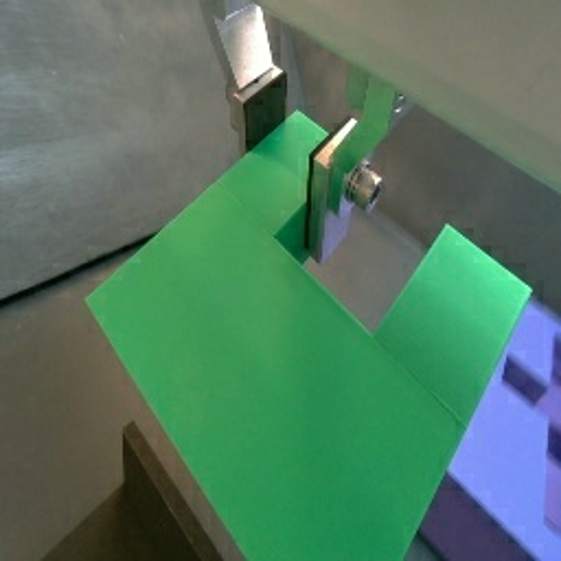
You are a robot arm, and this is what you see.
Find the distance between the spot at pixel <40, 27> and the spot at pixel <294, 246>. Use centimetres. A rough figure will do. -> 30 centimetres
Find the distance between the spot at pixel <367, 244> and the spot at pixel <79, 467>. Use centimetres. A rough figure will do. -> 36 centimetres
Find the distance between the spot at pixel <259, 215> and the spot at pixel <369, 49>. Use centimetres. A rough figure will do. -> 6 centimetres
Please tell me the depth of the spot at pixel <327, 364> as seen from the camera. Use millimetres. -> 100 millimetres
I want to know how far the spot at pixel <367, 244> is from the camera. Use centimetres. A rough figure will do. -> 44 centimetres
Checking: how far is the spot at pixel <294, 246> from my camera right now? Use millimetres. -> 131 millimetres
